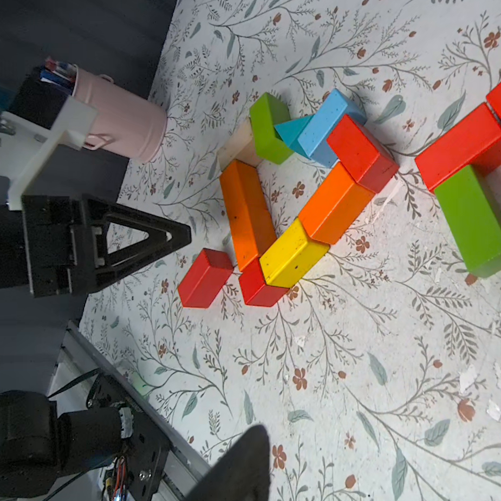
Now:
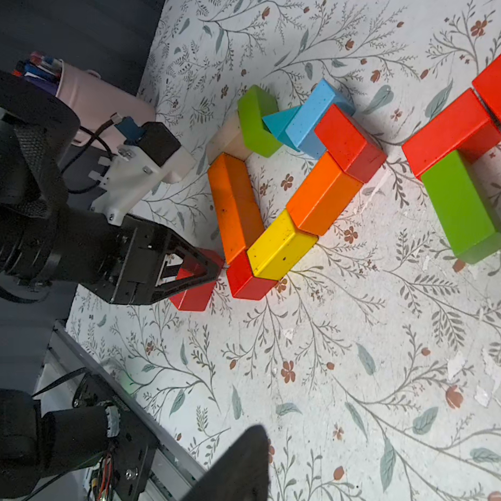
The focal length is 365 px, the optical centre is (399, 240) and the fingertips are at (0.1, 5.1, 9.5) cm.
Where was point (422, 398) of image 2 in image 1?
[434, 410]
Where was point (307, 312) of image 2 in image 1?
[318, 320]
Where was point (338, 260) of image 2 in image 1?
[349, 270]
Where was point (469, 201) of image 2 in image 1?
[482, 215]
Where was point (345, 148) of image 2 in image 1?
[358, 159]
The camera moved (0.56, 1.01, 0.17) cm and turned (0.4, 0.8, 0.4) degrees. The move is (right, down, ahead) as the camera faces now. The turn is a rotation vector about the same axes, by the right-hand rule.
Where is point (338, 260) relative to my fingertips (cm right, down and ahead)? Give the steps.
Same point in image 1: (349, 270)
Lens distortion: small, but non-square pixels can throw off triangulation
Estimated depth ≈ 30.9 cm
Right of the camera = (x − centre x) × depth ÷ focal length = (338 − 399) × 30.9 ÷ 365 = -5.2 cm
Down from the camera = (y − centre y) × depth ÷ focal length = (260 − 240) × 30.9 ÷ 365 = 1.7 cm
Offset = (right, down, depth) − fingertips = (-5.2, 1.7, 30.9) − (0.1, 5.1, 9.5) = (-5.3, -3.4, 21.4) cm
Between the fingers? no
